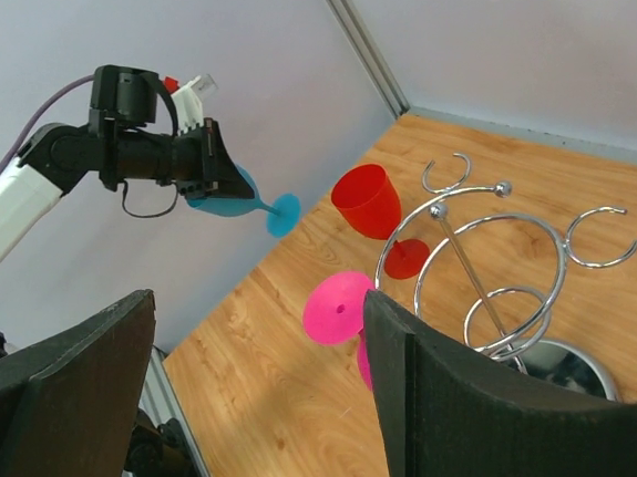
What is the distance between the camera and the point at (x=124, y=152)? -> roughly 516 mm
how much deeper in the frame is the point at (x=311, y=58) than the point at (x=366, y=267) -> roughly 124 mm
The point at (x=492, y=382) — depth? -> roughly 79 mm
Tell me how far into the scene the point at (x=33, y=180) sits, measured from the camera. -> roughly 467 mm
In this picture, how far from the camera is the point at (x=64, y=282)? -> roughly 820 mm
